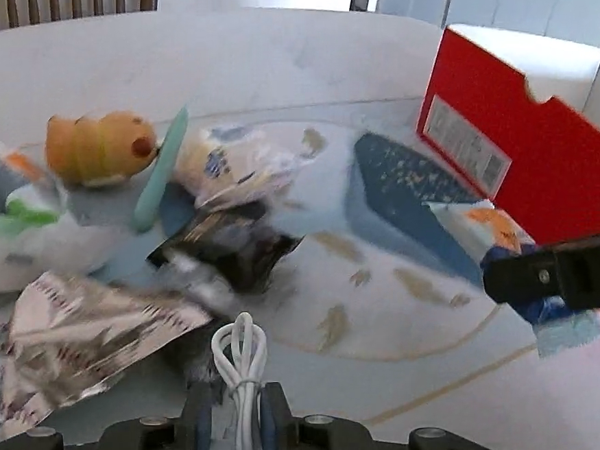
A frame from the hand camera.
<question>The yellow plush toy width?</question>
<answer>0.042m</answer>
